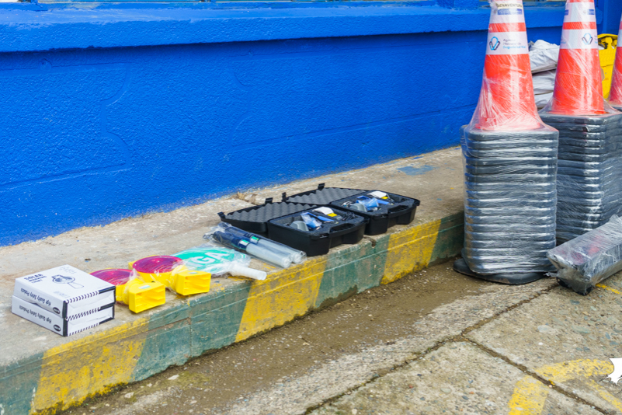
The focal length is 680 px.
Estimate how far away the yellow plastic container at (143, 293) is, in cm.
264.5
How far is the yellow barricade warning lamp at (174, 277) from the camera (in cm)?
279.5
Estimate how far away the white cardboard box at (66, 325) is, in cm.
248.0
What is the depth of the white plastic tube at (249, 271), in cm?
294.7
